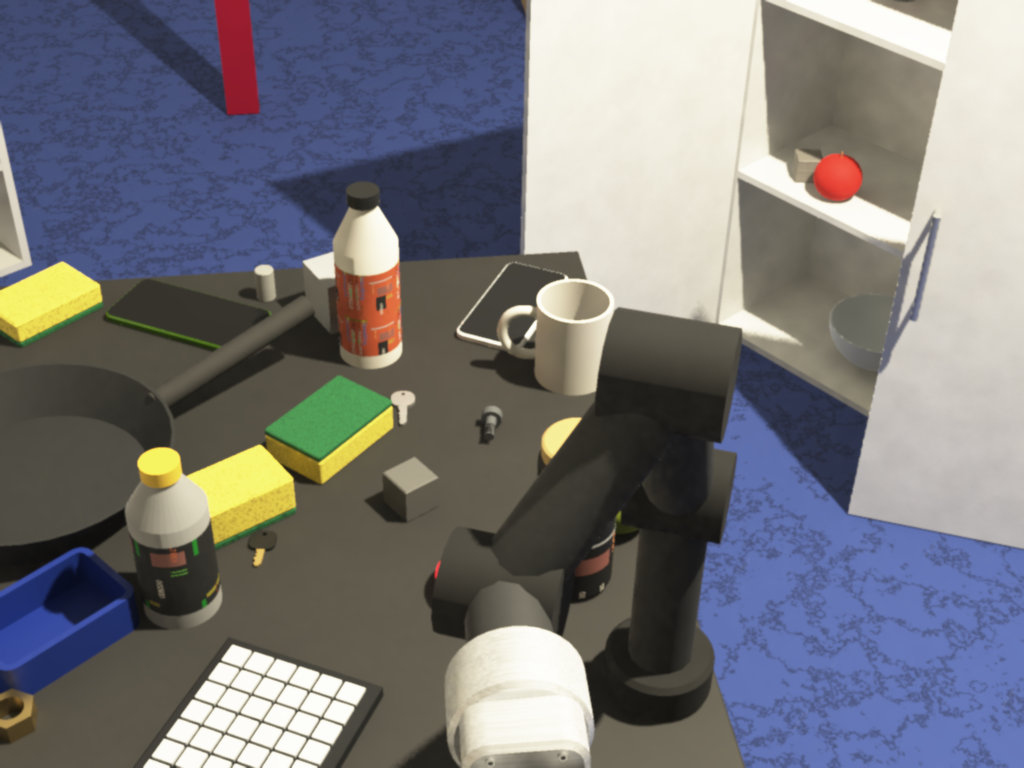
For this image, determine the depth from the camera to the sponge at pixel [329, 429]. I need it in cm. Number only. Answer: 127
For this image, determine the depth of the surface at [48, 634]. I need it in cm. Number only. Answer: 112
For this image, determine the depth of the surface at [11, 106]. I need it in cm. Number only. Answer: 320
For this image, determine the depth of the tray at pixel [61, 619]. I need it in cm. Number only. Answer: 113
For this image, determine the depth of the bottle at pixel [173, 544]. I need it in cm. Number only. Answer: 107
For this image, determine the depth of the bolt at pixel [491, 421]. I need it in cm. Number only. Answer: 131
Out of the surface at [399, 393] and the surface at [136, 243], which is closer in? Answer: surface at [399, 393]
